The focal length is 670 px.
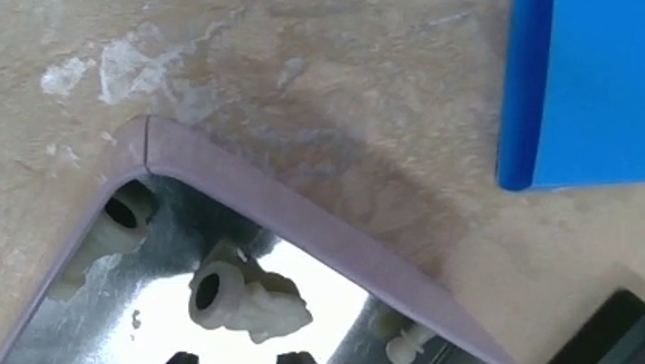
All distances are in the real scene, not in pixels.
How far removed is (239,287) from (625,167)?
10.3 centimetres

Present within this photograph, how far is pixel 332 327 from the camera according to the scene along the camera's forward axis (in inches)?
7.34

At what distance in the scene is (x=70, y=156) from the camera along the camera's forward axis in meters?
0.160

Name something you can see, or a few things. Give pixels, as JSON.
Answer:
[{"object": "tray", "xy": [312, 225]}]

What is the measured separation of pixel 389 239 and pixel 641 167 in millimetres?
67

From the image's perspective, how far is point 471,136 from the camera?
184 millimetres

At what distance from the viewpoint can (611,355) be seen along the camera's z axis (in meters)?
0.198

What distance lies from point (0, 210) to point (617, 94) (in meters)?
0.155

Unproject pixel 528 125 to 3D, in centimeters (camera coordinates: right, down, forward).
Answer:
(5.1, -1.3, 17.1)

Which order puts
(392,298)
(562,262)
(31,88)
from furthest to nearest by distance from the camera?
(562,262) > (31,88) > (392,298)

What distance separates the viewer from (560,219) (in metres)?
0.198

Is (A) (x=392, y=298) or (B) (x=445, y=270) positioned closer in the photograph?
(A) (x=392, y=298)

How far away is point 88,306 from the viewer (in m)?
0.168

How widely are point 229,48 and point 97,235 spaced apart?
5.5 cm

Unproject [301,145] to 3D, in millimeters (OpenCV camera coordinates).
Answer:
(-6, -9, 174)

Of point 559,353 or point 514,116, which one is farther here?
point 559,353

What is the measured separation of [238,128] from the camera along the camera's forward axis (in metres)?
0.169

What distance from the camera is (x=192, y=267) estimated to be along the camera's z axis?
17.2 cm
